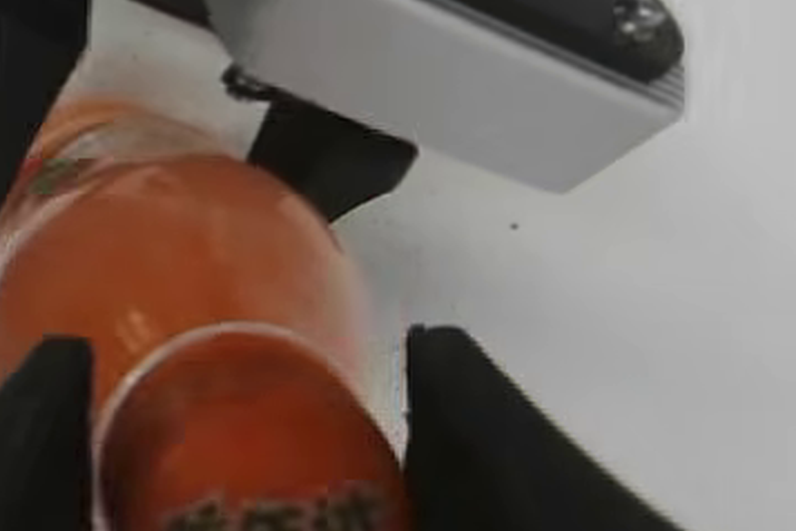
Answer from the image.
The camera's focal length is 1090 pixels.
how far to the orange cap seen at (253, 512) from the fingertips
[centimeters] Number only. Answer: 1.8
